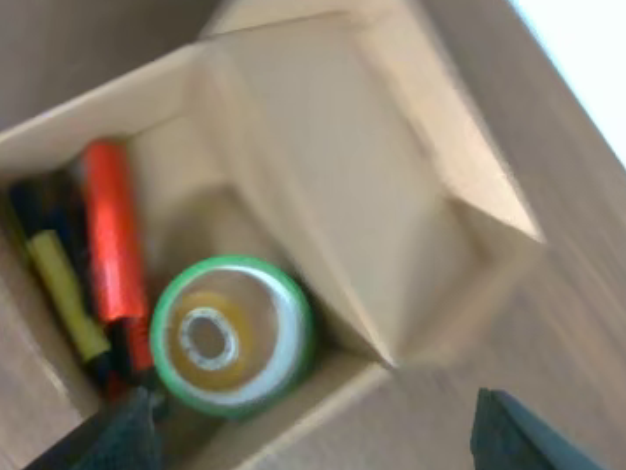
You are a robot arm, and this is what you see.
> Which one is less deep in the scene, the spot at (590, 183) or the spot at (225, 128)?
the spot at (225, 128)
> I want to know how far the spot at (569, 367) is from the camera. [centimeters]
44.9 centimeters
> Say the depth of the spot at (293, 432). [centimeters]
28.0 centimeters
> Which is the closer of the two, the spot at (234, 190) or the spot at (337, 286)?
the spot at (337, 286)
